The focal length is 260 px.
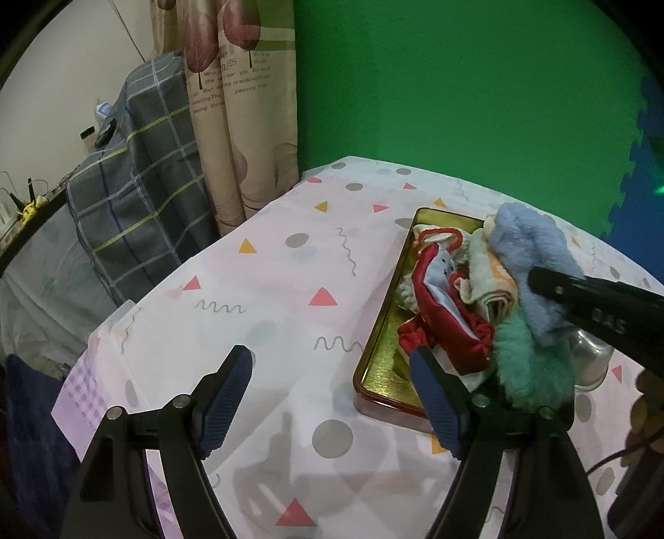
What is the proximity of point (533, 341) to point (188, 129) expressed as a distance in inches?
32.23

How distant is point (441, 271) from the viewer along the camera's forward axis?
7.18 inches

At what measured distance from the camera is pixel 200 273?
30.4 cm

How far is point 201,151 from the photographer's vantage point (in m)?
0.403

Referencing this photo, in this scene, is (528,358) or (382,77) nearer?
(528,358)

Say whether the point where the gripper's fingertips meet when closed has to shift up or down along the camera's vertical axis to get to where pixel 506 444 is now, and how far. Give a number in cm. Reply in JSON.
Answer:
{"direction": "down", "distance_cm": 1.7}

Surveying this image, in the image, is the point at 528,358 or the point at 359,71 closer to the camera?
the point at 528,358

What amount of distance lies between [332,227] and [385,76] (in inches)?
14.45

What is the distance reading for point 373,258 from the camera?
29.8cm

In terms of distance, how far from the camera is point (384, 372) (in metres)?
0.200

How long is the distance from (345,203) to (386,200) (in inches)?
2.64

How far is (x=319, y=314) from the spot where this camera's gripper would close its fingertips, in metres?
0.117

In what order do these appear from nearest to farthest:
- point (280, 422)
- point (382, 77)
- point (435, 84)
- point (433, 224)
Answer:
point (280, 422) < point (433, 224) < point (435, 84) < point (382, 77)

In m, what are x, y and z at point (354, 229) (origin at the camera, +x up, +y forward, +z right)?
(0.070, 0.341, 0.032)

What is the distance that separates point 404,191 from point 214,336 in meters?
0.368

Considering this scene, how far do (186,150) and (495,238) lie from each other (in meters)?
0.740

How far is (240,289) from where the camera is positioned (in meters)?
0.280

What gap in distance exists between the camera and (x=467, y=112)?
13.86 inches

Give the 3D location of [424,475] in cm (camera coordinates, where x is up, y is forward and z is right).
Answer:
(-14.2, 13.8, 6.9)

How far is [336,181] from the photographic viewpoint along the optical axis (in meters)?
0.459

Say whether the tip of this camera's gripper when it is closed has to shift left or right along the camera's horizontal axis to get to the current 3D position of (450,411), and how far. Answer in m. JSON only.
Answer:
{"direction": "right", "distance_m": 0.040}

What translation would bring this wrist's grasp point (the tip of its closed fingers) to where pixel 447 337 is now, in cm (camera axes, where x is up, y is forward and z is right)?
(0.0, 1.5, 7.4)

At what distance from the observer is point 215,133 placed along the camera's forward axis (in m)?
0.374

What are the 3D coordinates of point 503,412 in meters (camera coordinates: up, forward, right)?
(-0.043, 0.062, 0.057)

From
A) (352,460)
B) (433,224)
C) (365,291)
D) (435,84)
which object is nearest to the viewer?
(352,460)

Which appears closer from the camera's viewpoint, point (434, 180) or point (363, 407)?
point (363, 407)

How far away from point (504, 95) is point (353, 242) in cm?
40.3
